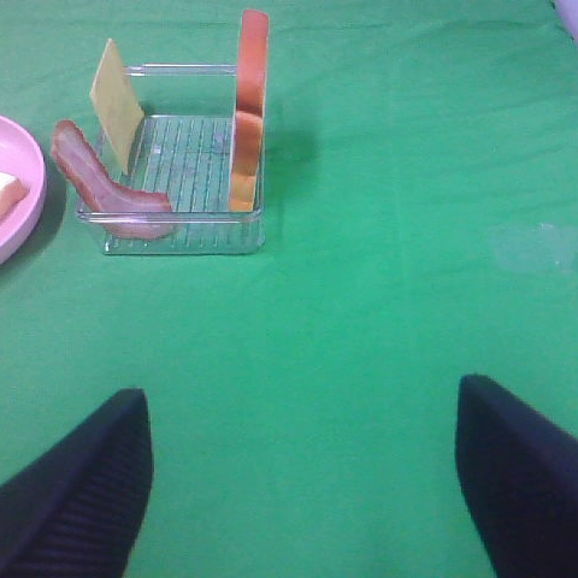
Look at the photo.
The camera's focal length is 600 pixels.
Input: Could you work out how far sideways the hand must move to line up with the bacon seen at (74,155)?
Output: Left by 0.149 m
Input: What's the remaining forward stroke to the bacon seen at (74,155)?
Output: 0.328 m
